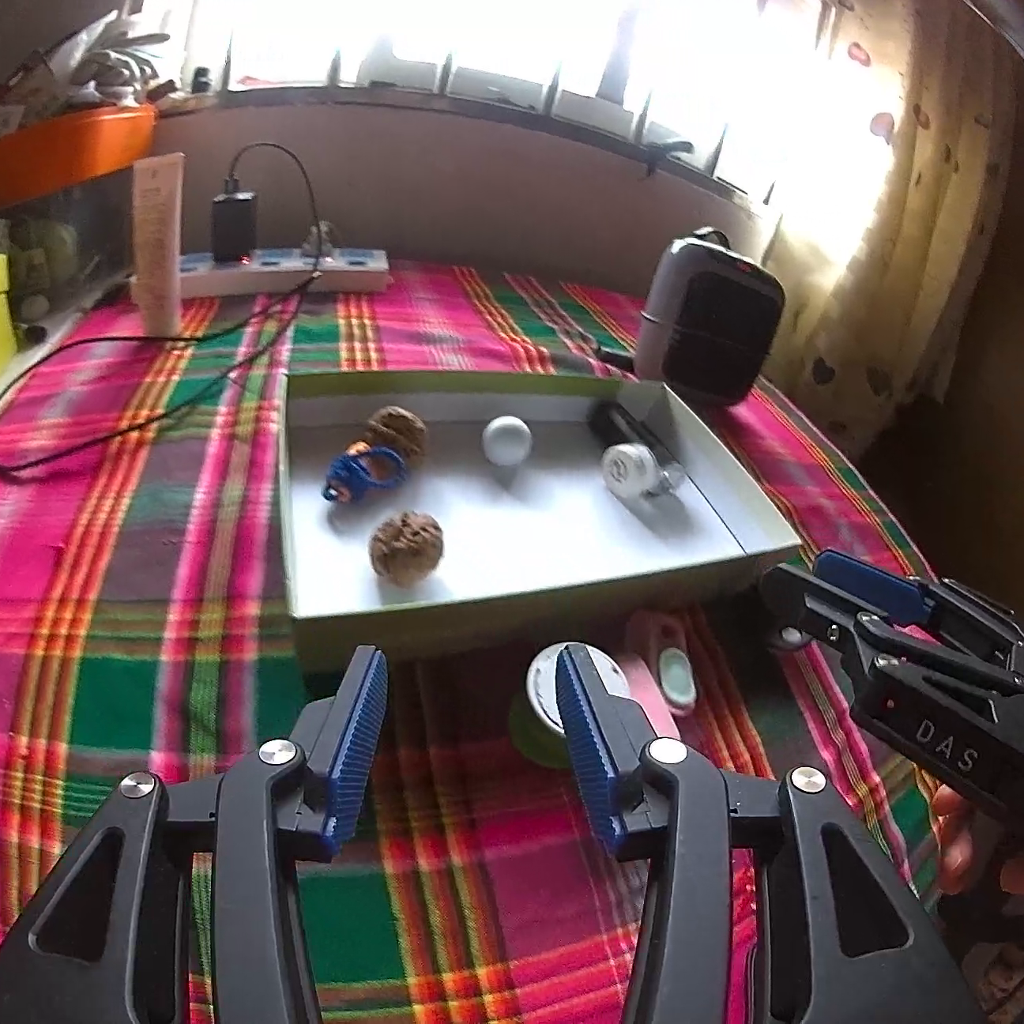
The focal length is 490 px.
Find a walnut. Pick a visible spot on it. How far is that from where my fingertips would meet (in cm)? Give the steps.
Where the fingertips would meet: at (468, 659), depth: about 13.1 cm
Walnut: at (406, 547), depth: about 17.5 cm
Ahead = object depth - fingertip depth = 17.5 - 13.1 = 4.4 cm
Right of the fingertips: about -2.3 cm
Down from the fingertips: about -2.9 cm
Total distance = sqrt(ahead^2 + right^2 + down^2) = sqrt(4.4^2 + (-2.3)^2 + (-2.9)^2) = 5.7 cm
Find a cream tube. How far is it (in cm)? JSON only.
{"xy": [156, 176], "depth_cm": 21.5}
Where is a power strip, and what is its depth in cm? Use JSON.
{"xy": [274, 269], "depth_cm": 36.9}
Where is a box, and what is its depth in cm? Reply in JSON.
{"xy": [542, 551], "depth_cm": 22.1}
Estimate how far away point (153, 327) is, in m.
0.290
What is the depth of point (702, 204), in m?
0.553
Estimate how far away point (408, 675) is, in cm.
16.8
